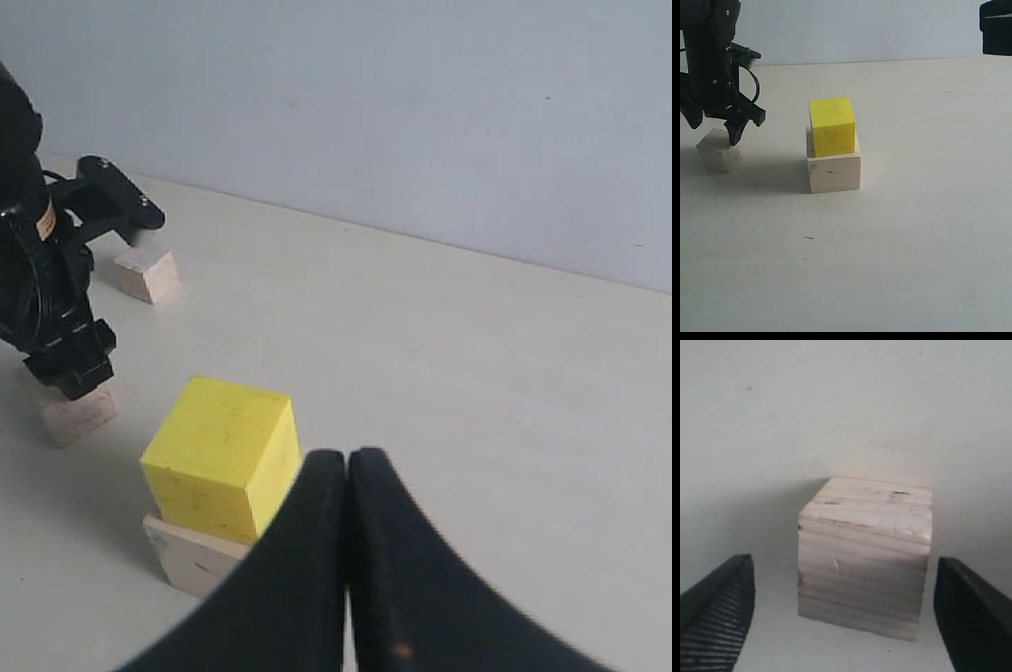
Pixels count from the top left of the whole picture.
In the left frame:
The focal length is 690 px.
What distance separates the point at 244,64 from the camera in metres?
0.644

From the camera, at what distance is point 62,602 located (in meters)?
0.454

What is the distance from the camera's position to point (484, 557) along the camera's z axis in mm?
457

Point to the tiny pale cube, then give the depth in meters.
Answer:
(144, 274), 0.626 meters

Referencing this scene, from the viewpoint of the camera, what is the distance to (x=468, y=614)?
71 mm

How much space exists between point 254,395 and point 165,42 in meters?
0.449

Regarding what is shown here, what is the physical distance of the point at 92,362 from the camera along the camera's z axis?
1.536 feet

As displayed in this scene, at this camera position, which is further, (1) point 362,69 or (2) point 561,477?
(1) point 362,69

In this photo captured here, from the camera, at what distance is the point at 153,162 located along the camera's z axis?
2.617 ft

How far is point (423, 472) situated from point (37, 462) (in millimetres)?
291

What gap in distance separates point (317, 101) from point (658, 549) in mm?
460

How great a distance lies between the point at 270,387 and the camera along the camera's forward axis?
573 mm

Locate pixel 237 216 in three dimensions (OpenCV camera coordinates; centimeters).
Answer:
(-10.8, -13.1, 74.8)

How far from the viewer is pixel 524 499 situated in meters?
0.486

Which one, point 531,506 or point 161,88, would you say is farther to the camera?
point 161,88

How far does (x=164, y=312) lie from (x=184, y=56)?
0.252m

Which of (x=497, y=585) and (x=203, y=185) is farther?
(x=203, y=185)

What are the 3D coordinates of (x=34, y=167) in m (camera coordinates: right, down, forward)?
(-0.160, -0.090, 0.367)
